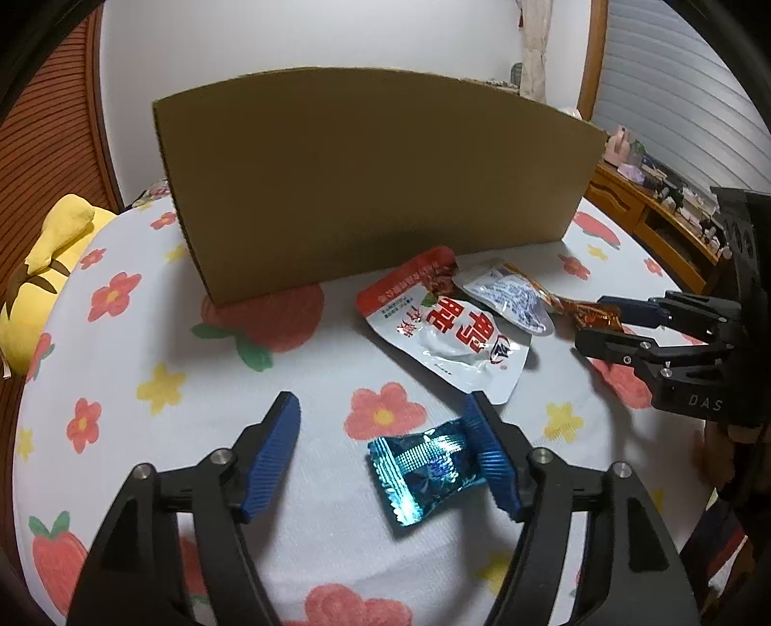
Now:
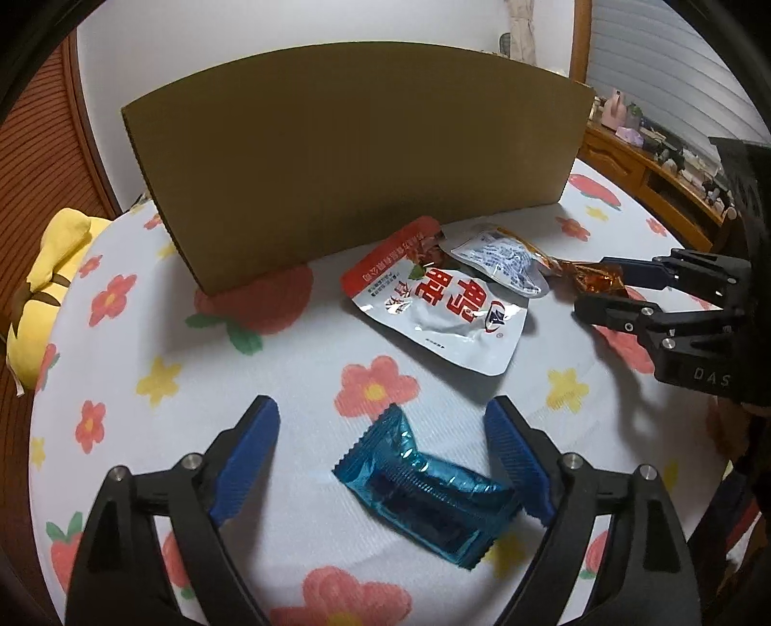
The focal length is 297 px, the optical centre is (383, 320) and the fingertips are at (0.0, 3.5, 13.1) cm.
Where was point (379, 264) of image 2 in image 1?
[395, 287]
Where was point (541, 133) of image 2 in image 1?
[553, 175]
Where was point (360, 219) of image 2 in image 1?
[377, 243]
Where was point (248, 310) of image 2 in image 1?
[258, 326]
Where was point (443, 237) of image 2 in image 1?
[456, 269]
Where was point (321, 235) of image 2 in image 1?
[336, 256]
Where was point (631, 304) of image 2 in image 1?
[629, 338]
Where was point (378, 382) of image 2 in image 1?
[387, 407]
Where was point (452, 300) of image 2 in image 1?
[461, 330]
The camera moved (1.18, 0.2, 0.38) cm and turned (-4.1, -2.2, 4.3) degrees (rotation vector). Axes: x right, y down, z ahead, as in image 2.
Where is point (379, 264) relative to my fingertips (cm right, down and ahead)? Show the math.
Same point in image 1: (395, 287)
Lens distortion: small
With the camera's turn undone = (395, 287) rotated by (4.1, 2.2, -4.3) degrees = (403, 264)
Parallax in x = 403 - 379 = 24 px
Pixels from centre = 403 - 383 = 20 px
Depth = (focal length · move right - pixels from centre · move ahead) / parallax = (297 · 1.18 - 20 · 0.38) / 24 = (350.46 - 7.6) / 24 = 342.86 / 24 = 14.3 cm
Right of the camera = (x - centre x) · depth / focal length = (379 - 383) · 14.3 / 297 = -0.2 cm
Down from the camera = (y - centre y) · depth / focal length = (264 - 320) · 14.3 / 297 = -2.7 cm
From the fingertips = (right, down, depth) - fingertips = (-0.2, -2.7, 14.3) - (0.0, 3.5, 13.1) = (-0.2, -6.2, 1.2) cm
Is that point where the fingertips would close? no
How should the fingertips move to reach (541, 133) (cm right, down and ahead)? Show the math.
Same point in image 1: (553, 175)
Lens distortion: too large to triangulate
Estimated depth ≈ 15.7 cm
Right of the camera ≈ 11.1 cm
Down from the camera ≈ -13.2 cm
From the fingertips = (right, down, depth) - fingertips = (11.1, -13.2, 15.7) - (0.0, 3.5, 13.1) = (11.1, -16.7, 2.6) cm
Is that point where the fingertips would close? no
